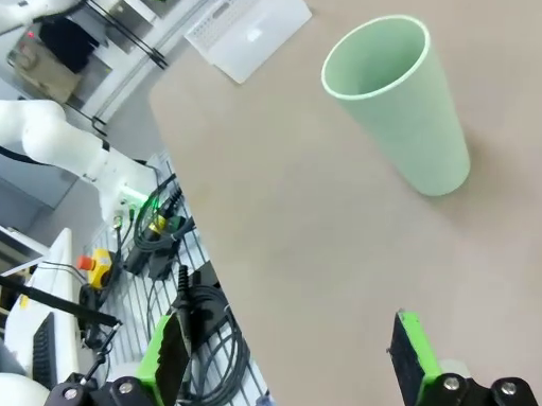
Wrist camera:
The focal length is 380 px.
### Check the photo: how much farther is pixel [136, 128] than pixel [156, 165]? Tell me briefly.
From the viewpoint, pixel [136, 128] is farther than pixel [156, 165] by approximately 2.251 m.

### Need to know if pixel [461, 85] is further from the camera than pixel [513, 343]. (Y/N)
Y

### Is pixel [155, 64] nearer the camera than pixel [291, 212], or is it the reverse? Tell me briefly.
Comparing pixel [155, 64] and pixel [291, 212], the smaller distance from the camera belongs to pixel [291, 212].

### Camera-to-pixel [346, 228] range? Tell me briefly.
Pixel [346, 228] is at a depth of 0.400 m.

